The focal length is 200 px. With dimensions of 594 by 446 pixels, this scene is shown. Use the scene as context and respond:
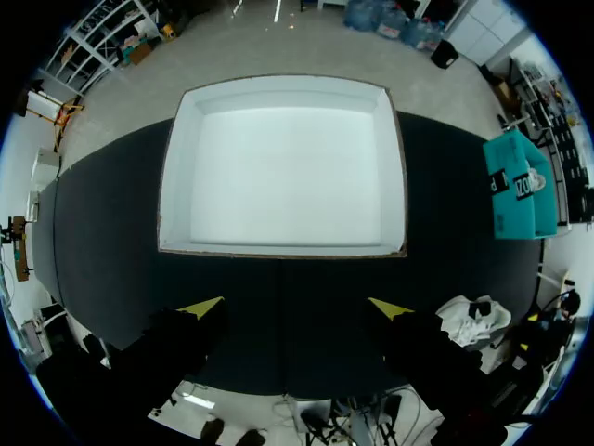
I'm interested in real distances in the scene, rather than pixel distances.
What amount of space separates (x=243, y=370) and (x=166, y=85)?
2.897 feet

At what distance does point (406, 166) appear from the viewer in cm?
35.0

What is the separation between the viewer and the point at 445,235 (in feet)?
1.141

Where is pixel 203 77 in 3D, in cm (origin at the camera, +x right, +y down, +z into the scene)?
(-30.6, -49.1, 44.3)

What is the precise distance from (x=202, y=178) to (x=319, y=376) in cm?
49.6

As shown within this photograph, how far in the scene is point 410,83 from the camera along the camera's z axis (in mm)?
425

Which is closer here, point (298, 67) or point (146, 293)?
point (146, 293)

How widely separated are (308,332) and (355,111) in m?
0.462

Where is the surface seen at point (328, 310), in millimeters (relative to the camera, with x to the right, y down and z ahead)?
(59, 158, 350)

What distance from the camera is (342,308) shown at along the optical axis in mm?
349

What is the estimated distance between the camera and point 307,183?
0.349 meters

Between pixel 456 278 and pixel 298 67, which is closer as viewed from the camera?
pixel 456 278

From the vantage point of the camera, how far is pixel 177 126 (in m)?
0.265

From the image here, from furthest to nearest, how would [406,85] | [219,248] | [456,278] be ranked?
[406,85], [456,278], [219,248]

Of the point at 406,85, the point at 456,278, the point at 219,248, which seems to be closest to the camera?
the point at 219,248

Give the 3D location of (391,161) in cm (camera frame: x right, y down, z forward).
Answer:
(15.7, -11.2, 28.9)

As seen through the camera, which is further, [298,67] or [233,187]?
[298,67]

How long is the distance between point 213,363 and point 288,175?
0.456 meters

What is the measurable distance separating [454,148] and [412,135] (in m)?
0.141

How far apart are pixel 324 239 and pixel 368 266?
10.0cm

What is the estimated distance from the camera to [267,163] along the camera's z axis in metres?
0.350

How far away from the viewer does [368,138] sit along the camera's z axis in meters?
0.349

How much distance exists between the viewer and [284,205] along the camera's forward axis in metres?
0.349
